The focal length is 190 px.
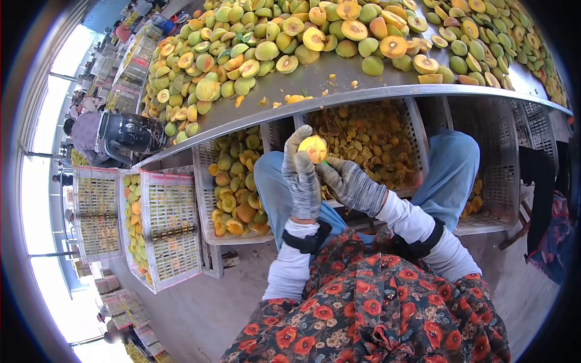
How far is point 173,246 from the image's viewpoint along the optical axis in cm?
63.8

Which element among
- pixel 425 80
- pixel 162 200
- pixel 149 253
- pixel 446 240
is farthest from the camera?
pixel 162 200

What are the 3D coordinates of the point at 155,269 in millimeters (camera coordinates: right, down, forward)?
(-552, 366, 523)

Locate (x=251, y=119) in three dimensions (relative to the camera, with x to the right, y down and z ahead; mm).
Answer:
(-89, -125, 377)

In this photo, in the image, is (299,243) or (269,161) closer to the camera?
(299,243)

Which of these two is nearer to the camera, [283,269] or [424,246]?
[424,246]

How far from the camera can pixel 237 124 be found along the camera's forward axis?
0.390 metres

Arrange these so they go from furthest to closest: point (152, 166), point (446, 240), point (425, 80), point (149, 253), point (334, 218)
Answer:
point (152, 166) > point (149, 253) > point (334, 218) > point (425, 80) > point (446, 240)

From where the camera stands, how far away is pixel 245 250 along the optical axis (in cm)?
89.0

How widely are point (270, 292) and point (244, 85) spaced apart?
482mm

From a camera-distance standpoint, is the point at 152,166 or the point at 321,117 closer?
the point at 321,117

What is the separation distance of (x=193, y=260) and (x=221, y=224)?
329 mm

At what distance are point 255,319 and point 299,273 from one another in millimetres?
119

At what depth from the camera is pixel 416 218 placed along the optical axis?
0.746 ft

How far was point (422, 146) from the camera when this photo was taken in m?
0.401

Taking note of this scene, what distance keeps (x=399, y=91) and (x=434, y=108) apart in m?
0.378

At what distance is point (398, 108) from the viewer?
1.692 ft

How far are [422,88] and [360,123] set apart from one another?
0.275m

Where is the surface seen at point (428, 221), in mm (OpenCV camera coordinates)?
(208, 67, 225)

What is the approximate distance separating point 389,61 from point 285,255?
47.2 centimetres

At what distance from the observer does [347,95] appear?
31.3 cm

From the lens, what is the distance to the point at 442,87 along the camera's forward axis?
0.245 metres

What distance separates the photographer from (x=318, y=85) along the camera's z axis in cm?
38.6
